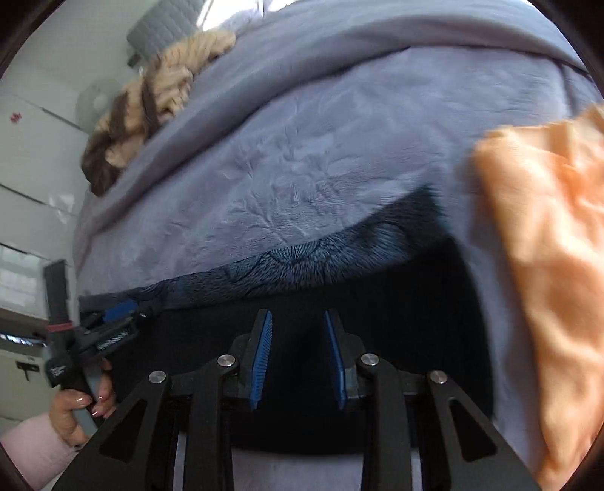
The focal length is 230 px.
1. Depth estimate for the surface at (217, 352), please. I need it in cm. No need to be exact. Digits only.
18
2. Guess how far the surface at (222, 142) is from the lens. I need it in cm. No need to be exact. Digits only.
24
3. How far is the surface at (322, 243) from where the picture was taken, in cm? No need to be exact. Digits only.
16
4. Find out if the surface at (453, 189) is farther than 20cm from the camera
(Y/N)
N
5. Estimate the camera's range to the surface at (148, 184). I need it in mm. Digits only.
326
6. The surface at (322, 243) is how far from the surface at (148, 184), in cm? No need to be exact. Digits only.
34
